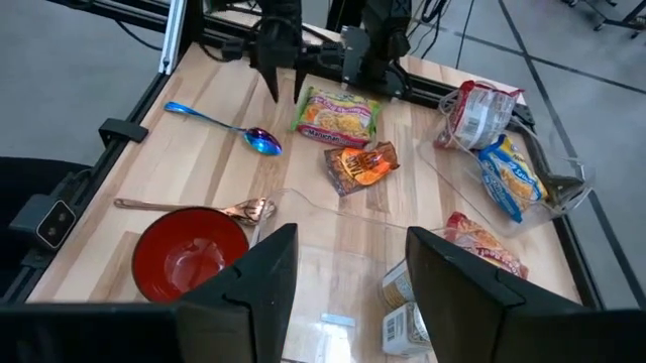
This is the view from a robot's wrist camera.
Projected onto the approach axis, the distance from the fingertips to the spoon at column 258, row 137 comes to 16.2 inches.
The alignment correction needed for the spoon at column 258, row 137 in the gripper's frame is 4.4 inches to the left and 2.3 inches down.
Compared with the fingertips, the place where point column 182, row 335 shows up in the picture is lower.
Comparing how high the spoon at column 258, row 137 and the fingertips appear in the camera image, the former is higher.
